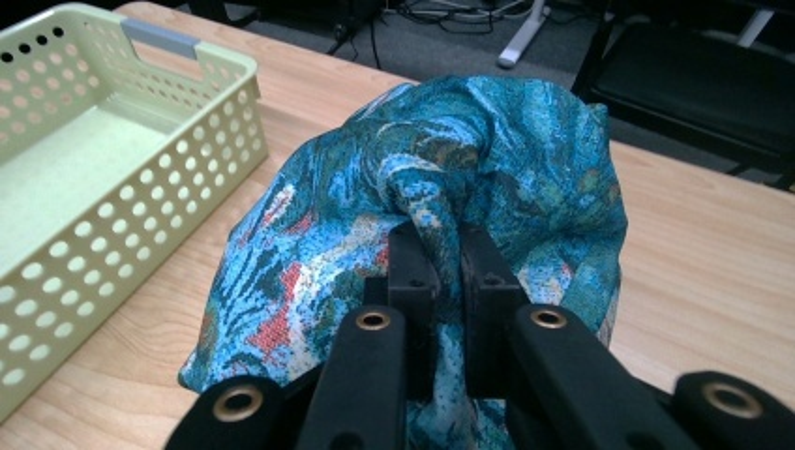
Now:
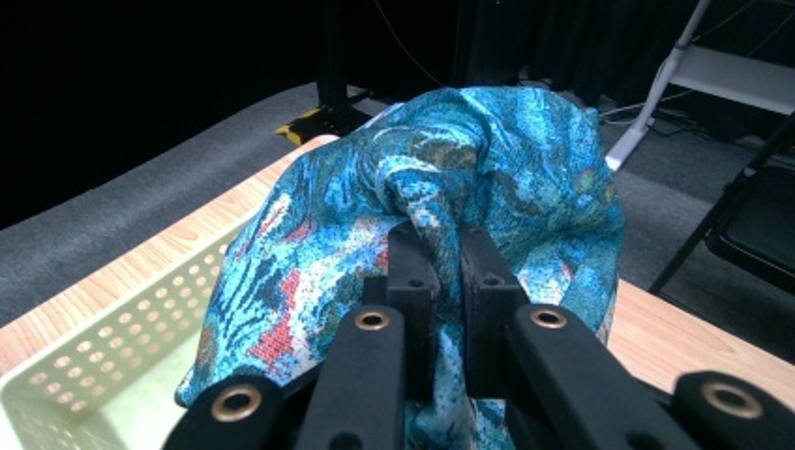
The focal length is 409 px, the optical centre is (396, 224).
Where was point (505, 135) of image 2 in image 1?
moved
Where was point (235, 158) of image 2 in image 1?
hidden
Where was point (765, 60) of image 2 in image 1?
out of view
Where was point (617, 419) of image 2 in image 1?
on the gripper
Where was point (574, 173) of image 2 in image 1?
moved
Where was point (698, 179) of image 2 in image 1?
hidden
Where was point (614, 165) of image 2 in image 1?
[513, 57]
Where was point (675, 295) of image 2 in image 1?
hidden
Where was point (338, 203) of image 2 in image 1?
moved
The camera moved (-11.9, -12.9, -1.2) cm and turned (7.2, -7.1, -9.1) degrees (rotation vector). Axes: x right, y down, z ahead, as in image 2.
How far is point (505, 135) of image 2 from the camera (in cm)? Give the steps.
Same point in image 1: it moved, so can't triangulate
Estimated depth ≈ 13.4 cm
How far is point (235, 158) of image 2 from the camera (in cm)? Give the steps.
Same point in image 1: hidden, so can't triangulate
Estimated depth ≈ 155.1 cm
